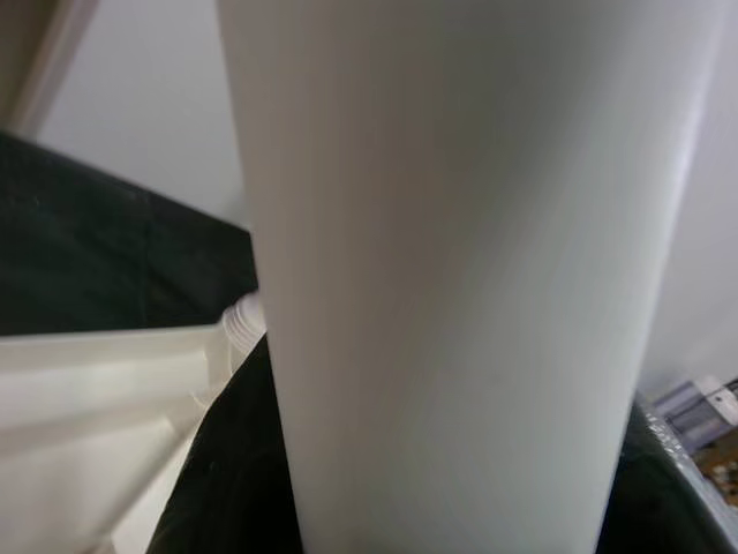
The distance from the camera to the spot at column 382, row 328 is 5cm.
The camera sees the spot at column 436, row 267 at a depth of 5cm.
Between the spot at column 436, row 267 and the spot at column 644, row 66, the distance is 3cm.
Measured from the camera, the closer of the spot at column 416, row 439 and the spot at column 152, row 286 is the spot at column 416, row 439.
